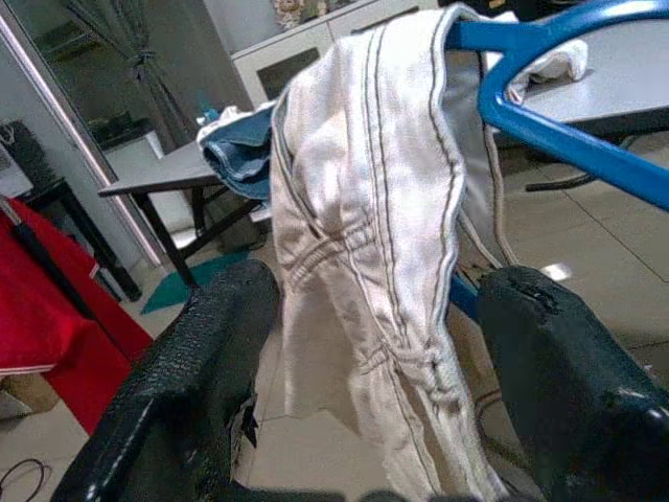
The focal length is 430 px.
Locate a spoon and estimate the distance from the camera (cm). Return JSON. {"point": null, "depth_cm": null}
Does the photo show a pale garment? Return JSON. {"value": true}
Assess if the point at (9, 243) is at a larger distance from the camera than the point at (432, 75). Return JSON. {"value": true}
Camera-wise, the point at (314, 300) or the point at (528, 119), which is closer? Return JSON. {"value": "point at (528, 119)"}
